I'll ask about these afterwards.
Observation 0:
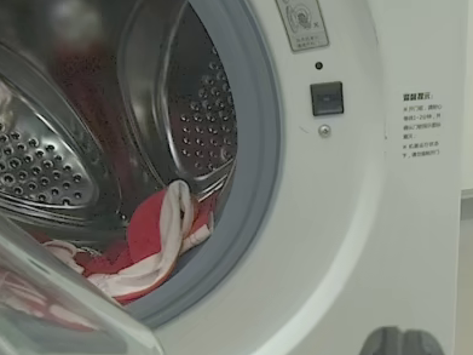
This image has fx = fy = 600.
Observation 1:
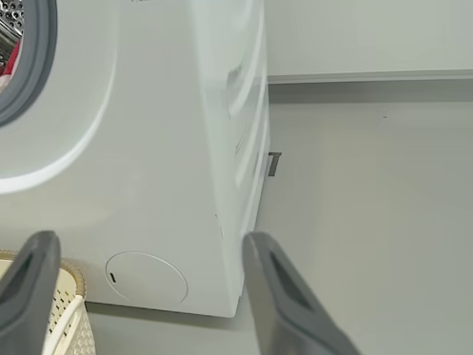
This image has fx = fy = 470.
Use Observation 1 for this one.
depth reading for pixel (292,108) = 106.2 centimeters
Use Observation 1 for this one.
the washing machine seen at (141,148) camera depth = 43.8 centimeters
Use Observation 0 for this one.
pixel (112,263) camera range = 49.4 centimeters
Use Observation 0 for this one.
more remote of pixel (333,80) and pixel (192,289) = Pixel (192,289)
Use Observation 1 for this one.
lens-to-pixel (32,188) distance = 49.0 centimeters
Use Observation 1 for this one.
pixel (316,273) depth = 67.0 centimeters
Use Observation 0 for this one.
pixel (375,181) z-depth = 40.9 centimeters
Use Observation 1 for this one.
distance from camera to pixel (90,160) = 45.4 centimeters
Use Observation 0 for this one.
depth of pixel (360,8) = 36.5 centimeters
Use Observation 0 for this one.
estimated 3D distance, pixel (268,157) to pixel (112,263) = 16.2 centimeters
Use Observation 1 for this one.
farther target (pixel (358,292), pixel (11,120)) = Pixel (358,292)
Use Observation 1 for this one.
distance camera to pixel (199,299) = 56.4 centimeters
